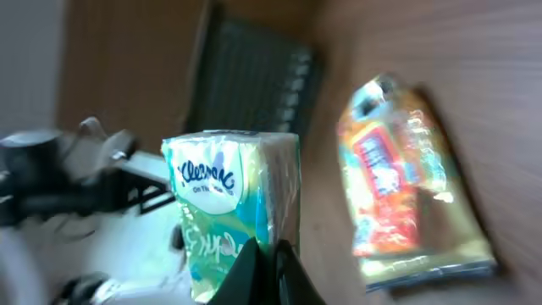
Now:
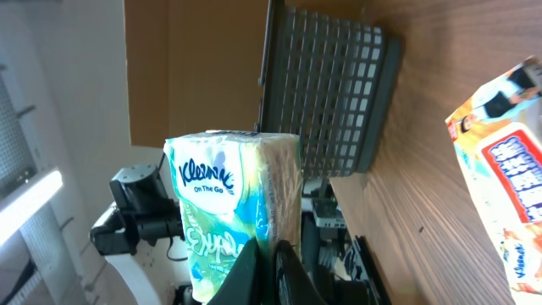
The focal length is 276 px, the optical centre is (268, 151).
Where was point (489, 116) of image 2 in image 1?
[360, 115]
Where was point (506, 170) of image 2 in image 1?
[367, 162]
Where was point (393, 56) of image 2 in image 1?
[317, 74]
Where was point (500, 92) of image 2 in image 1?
[366, 95]
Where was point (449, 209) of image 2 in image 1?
[337, 205]
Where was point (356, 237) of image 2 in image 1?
hidden
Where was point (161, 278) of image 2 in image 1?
[49, 261]
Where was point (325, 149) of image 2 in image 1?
hidden
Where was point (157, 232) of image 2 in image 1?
[47, 206]
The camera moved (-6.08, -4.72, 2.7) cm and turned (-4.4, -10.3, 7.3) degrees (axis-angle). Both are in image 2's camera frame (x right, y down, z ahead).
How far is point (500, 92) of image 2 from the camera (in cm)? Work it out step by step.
Same point in image 1: (366, 95)
Lens distortion: small
Without the rotation = (366, 95) rotated by (4.4, 10.3, -7.3) degrees = (419, 50)
Disparity in x = 419 - 500 = -81 px
Pixels from centre = 419 - 268 = 151 px
Depth = (focal length · move right - pixels from centre · move ahead) / disparity = (276 · (-6.08) - 151 · 2.7) / (-81) = (-1678.08 - 407.7) / (-81) = -2085.78 / (-81) = 25.8 cm
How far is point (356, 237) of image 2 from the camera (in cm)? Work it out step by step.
Same point in image 1: hidden, so can't triangulate
Depth ≈ 65.8 cm
